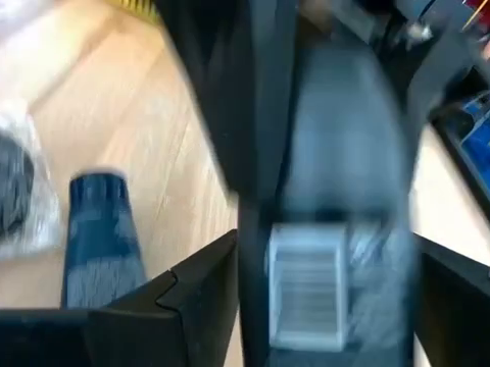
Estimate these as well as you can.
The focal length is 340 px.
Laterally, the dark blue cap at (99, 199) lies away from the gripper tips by 10.3 cm left.
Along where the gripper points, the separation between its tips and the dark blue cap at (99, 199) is 5.9 cm.
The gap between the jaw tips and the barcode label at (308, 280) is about 3.3 cm.
